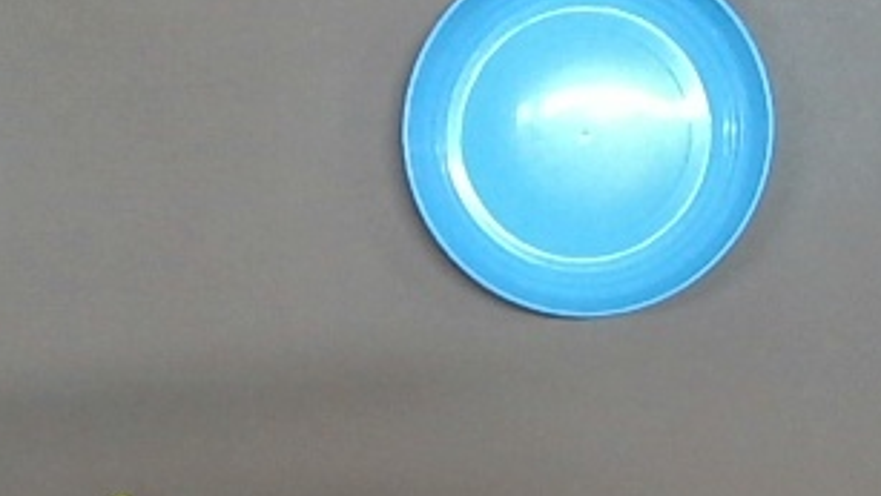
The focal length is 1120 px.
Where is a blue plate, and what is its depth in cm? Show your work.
Location: (589, 90)
Edges: (406, 130), (773, 130)
Size in the image = 773 − 406 = 367 px
Real size ≈ 19.5 cm
Depth = focal length × real size ÷ size in the image = 1120 × 19.5 ÷ 367 = 59.5 cm
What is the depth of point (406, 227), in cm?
62.5
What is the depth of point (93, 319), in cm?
63.9
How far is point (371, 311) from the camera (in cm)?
63.2
